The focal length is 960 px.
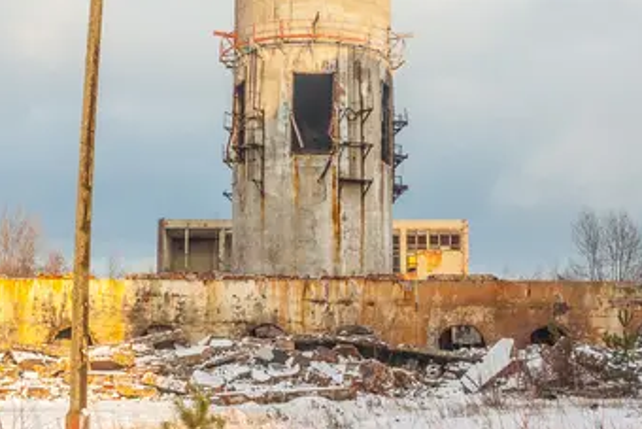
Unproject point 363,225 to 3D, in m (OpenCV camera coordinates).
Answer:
(1.56, 0.41, 35.73)

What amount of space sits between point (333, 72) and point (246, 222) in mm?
6480

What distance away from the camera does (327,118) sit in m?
35.6

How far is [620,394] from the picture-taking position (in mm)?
18723

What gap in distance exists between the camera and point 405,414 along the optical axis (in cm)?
1588

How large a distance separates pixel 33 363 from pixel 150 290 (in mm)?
5329

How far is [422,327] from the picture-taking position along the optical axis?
91.5ft

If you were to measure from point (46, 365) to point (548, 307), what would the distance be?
553 inches

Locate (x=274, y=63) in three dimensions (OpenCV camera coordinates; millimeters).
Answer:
(-1719, -5611, 35540)

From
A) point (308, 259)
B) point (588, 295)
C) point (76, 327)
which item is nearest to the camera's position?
point (76, 327)

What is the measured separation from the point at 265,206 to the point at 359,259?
400 centimetres

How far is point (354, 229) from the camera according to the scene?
35565 millimetres

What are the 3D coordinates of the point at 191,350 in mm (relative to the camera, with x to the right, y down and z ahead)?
(-3456, 3623, 25759)

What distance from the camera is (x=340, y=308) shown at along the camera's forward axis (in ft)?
91.9

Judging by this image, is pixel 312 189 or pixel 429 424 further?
pixel 312 189

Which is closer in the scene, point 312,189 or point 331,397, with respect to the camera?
point 331,397

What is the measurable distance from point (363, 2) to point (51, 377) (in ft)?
64.0

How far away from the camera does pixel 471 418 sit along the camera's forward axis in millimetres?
14922

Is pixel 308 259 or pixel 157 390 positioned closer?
pixel 157 390

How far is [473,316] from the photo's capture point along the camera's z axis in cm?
2807

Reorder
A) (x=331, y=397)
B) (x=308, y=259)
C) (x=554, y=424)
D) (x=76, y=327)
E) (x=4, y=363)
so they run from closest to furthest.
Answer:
1. (x=76, y=327)
2. (x=554, y=424)
3. (x=331, y=397)
4. (x=4, y=363)
5. (x=308, y=259)

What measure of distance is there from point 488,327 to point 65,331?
12.4 meters

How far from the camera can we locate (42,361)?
23839 mm
